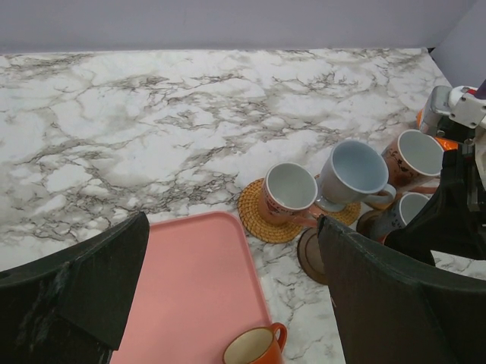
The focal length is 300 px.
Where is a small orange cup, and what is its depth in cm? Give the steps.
Location: (257, 346)
Edges: (231, 343), (285, 343)
Size in pixels = 285 - 231 = 54 px
Physical size ≈ 6.5 cm
Depth = focal length · physical size / size in pixels = 300 · 6.5 / 54 = 36.1 cm
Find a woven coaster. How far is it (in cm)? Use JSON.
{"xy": [269, 233], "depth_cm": 43.9}
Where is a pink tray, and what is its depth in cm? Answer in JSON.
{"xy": [198, 299], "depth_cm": 38.1}
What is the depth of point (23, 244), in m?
0.369
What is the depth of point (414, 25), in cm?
70.3
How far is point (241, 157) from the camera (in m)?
0.496
